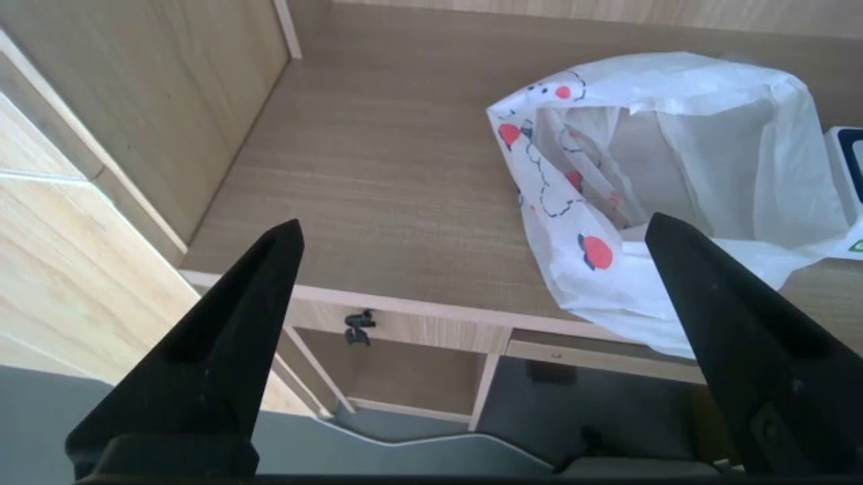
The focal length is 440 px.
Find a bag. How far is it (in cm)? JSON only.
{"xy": [676, 134], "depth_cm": 49.0}
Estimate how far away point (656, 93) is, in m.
0.424
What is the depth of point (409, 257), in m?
0.414
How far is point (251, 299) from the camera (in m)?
0.096
